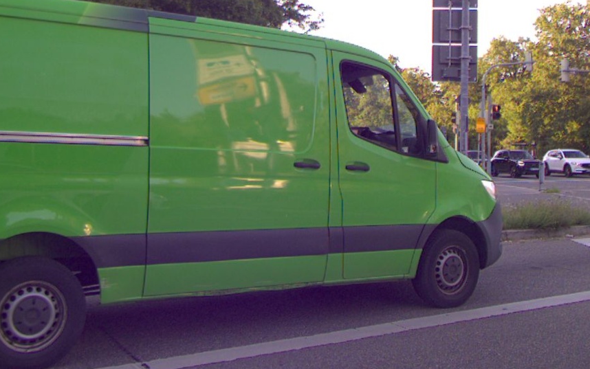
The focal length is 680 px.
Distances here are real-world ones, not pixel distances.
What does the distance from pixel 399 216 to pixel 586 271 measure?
3360mm

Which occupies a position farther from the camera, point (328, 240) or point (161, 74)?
point (328, 240)

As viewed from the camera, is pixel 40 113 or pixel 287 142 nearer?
pixel 40 113

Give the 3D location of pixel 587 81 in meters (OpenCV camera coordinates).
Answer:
(33.07, -11.29, 76.49)

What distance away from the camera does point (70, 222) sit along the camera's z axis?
4395 mm

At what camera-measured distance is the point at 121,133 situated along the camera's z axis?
181 inches

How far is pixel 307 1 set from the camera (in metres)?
66.3

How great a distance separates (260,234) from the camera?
5188 millimetres

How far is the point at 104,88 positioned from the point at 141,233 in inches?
38.9

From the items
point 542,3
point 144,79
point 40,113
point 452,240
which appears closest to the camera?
point 40,113

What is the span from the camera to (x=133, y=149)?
182 inches

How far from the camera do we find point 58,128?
4.35 m

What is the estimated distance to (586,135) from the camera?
72981mm

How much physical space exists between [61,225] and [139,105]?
92 cm

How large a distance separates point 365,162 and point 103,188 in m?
2.25

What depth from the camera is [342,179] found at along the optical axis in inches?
218

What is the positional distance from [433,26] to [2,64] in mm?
30157

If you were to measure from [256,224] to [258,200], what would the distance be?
18cm

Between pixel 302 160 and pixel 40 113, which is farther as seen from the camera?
pixel 302 160

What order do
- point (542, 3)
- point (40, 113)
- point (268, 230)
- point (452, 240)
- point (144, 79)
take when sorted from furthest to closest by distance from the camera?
point (542, 3)
point (452, 240)
point (268, 230)
point (144, 79)
point (40, 113)

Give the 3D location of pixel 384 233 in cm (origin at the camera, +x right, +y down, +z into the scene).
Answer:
(75, 39, 572)

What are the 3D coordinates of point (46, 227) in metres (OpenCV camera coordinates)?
(-1.58, 0.26, 4.30)

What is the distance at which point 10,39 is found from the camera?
424 centimetres
